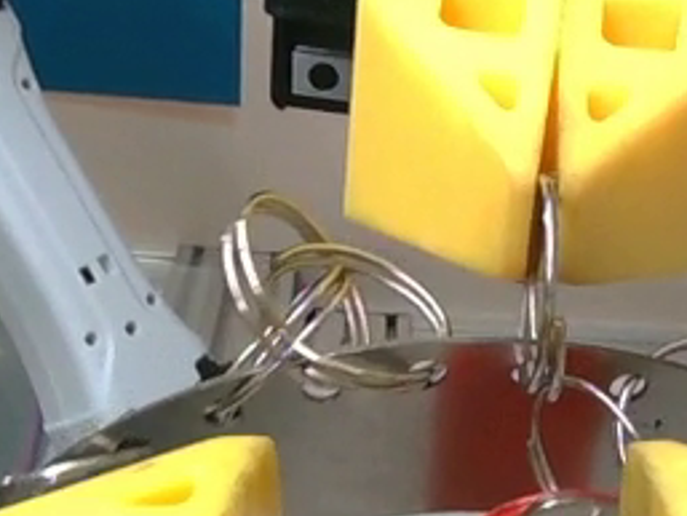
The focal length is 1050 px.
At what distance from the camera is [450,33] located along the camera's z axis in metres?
0.12

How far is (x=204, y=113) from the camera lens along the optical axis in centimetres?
74.8

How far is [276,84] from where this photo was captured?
8.01 inches

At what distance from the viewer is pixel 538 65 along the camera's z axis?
0.379 ft

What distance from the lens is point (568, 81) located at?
0.375ft

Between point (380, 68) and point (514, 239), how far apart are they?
2.8 cm

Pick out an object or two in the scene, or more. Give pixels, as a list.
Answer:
- keyring (541,274)

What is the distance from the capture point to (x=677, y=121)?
113mm

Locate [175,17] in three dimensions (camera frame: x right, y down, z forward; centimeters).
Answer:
(-11.3, -16.2, 70.4)

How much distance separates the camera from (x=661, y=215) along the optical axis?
118 millimetres

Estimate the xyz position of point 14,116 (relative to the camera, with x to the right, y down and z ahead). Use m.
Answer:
(-0.139, -0.061, 0.455)

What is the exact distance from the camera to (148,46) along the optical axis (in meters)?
0.72

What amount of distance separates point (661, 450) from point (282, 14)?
0.400 feet
